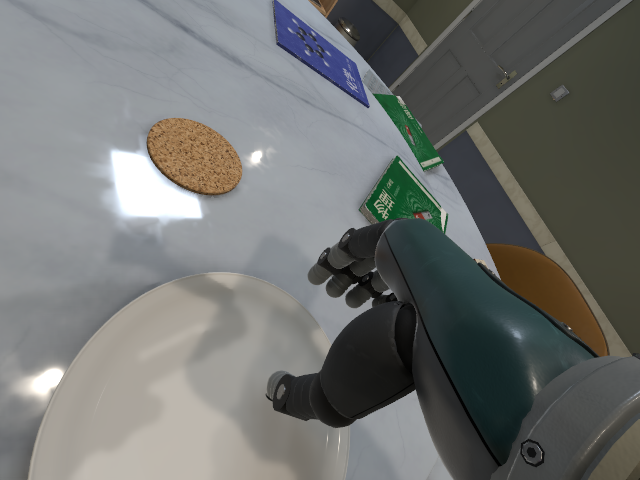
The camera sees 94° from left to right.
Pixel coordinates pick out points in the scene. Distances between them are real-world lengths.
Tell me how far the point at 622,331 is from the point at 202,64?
2.737m

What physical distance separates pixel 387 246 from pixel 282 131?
1.237 feet

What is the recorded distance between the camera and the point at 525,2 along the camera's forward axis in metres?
2.274

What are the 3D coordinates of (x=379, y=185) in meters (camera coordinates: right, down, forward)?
(0.108, -0.099, 0.542)

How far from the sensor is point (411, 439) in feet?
1.074

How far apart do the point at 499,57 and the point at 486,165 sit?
2.818 ft

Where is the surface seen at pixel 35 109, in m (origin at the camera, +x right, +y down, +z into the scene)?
(-0.234, -0.107, 0.245)

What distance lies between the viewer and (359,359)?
3.83 inches

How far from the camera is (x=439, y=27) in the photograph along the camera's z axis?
9.000 ft

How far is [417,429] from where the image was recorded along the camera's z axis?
340mm

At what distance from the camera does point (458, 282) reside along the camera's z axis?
90 millimetres

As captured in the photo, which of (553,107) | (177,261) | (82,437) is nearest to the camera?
(82,437)

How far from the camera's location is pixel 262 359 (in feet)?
0.783

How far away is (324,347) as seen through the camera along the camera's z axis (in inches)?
10.52

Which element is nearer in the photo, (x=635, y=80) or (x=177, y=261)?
(x=177, y=261)

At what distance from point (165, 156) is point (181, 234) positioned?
0.084 m

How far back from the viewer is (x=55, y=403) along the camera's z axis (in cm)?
14.8

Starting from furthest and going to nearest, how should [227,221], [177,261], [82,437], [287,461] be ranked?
[227,221]
[177,261]
[287,461]
[82,437]

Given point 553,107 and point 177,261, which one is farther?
point 553,107

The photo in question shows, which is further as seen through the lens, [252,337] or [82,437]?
[252,337]

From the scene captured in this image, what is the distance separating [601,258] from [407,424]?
7.998 ft

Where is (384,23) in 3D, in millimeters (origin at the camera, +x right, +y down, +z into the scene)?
(647, -2172, 2989)

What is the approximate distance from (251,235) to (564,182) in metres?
2.589
